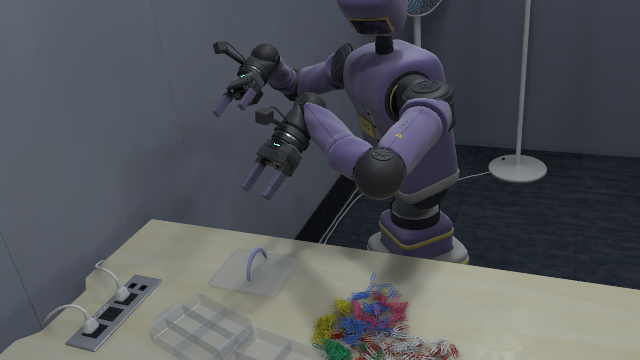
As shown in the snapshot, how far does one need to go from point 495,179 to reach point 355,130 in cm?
73.0

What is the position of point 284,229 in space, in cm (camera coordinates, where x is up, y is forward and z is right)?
(-19.0, 227.5, -13.6)

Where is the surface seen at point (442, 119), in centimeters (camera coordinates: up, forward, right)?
(10.8, 106.2, 22.0)

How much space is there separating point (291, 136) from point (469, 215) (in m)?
1.774

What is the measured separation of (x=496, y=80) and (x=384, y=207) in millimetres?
912

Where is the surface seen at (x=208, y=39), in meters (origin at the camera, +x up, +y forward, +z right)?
(0.398, 1.676, -0.316)

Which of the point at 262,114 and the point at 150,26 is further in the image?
the point at 150,26

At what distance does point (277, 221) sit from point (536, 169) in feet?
4.717

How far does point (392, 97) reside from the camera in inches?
46.21

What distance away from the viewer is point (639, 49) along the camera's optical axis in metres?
2.723

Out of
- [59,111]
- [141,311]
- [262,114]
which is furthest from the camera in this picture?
[59,111]

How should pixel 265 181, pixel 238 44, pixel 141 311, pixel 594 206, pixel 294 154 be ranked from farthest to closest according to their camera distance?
pixel 594 206
pixel 265 181
pixel 238 44
pixel 141 311
pixel 294 154

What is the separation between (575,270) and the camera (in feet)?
7.398

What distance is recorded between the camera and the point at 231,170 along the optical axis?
6.113 ft

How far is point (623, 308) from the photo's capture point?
101.0cm

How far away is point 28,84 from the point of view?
112.9 centimetres

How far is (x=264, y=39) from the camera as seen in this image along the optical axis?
198.2cm

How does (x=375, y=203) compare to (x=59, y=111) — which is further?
(x=375, y=203)

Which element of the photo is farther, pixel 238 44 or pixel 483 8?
pixel 483 8

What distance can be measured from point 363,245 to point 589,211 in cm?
100.4

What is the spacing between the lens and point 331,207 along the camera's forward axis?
2.710 metres

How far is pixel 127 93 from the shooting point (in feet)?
4.551

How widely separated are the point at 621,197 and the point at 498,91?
796 millimetres
